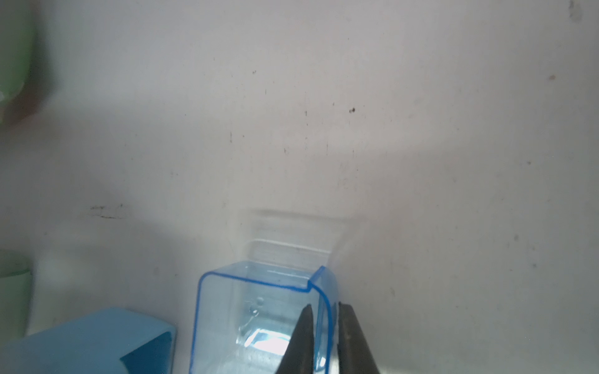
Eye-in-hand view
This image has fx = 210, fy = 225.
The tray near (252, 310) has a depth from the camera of 12 centimetres.
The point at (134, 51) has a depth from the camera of 15 centimetres.
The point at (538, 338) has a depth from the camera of 9 centimetres.
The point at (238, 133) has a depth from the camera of 13 centimetres.
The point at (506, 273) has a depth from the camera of 9 centimetres.
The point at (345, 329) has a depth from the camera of 8 centimetres.
